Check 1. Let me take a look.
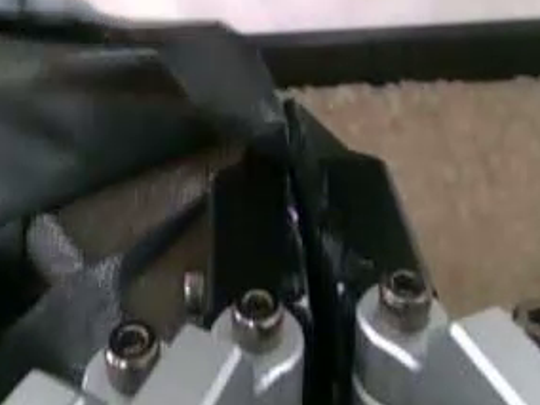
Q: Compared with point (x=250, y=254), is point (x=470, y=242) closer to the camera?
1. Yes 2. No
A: 2. No
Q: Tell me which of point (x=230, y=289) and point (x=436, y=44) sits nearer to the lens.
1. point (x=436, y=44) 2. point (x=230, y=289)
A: 2. point (x=230, y=289)
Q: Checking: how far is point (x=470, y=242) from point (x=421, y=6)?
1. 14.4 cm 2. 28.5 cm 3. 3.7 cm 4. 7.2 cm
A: 1. 14.4 cm
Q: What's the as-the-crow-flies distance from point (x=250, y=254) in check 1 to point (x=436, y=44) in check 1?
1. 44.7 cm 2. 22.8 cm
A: 1. 44.7 cm
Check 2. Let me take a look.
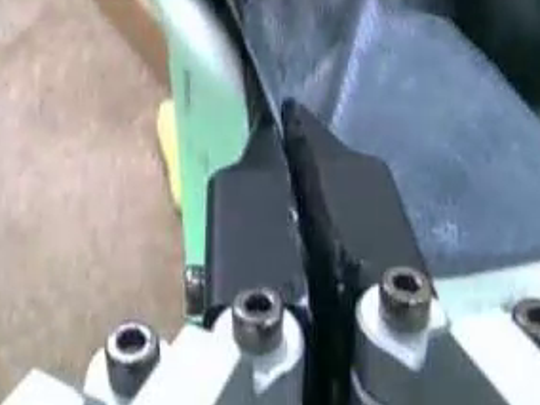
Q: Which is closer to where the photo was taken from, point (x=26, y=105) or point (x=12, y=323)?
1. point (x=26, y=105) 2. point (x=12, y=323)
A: 2. point (x=12, y=323)
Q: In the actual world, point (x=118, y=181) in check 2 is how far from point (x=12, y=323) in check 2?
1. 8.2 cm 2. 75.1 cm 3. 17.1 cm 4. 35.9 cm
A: 3. 17.1 cm
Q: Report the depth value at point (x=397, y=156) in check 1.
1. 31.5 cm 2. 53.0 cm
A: 2. 53.0 cm
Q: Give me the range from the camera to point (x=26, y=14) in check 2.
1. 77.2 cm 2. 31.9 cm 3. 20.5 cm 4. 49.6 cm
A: 1. 77.2 cm
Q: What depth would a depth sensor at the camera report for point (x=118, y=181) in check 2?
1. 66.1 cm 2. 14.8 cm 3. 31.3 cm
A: 1. 66.1 cm
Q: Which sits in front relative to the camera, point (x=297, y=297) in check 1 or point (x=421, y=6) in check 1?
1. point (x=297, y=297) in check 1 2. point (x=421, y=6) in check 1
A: 1. point (x=297, y=297) in check 1
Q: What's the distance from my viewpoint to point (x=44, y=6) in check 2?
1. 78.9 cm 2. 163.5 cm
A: 1. 78.9 cm
